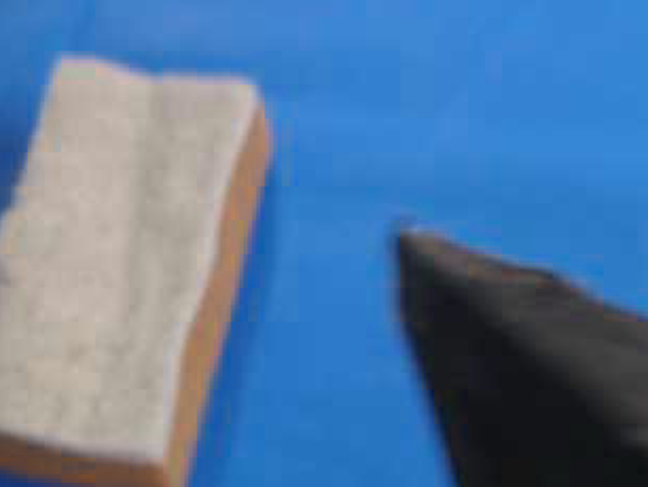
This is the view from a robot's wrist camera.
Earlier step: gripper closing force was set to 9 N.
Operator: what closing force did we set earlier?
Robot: The closing force was set to 9 N.
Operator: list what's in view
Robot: A pale grey-beige block with orange-brown sides, a blue surface, and a black pointed part that looks like a gripper finger.
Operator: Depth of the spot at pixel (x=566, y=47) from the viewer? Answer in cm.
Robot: 36.4 centimetres.
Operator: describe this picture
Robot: A blurry close-up of a blue surface with a pale-topped, roughly rectangular block on the left and a dark tapered piece coming in from the lower right.
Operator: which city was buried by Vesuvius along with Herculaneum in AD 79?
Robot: Pompeii
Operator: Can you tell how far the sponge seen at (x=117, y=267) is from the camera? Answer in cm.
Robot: 28.0 centimetres.
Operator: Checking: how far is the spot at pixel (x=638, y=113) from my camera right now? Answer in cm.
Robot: 35.1 centimetres.
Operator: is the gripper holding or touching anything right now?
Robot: No, the black finger in view isn't touching the block, and nothing appears to be held.
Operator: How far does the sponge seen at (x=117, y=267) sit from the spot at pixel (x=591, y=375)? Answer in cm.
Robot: 18.0 centimetres.
